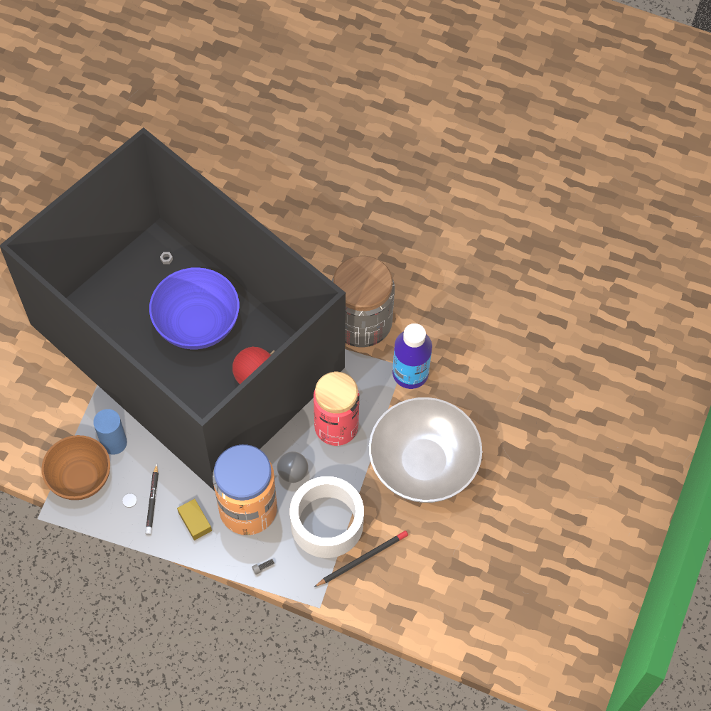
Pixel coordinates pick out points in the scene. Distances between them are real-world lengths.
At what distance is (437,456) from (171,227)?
537mm

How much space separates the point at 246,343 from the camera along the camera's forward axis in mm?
2099

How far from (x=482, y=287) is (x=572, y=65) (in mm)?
441

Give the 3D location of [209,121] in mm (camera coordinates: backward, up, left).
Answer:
(-2279, 366, 228)

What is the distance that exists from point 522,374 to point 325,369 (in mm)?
286

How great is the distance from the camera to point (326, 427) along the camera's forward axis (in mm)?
1978

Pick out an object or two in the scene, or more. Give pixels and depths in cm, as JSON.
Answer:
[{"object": "bowl", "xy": [76, 467], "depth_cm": 200.8}]

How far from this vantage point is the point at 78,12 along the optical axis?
2.373 meters

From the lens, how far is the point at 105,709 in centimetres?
278.4

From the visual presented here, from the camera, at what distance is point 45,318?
2020 mm

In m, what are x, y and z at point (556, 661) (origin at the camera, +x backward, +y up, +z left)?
(-1.899, -0.399, -0.262)

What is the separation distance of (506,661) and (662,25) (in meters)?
1.094

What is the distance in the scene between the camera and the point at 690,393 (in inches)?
81.73

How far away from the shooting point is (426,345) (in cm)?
199.6

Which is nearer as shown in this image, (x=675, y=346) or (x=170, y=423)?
(x=170, y=423)

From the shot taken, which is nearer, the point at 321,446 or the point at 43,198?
the point at 321,446

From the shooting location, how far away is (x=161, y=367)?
2081 millimetres

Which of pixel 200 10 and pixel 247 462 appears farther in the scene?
pixel 200 10
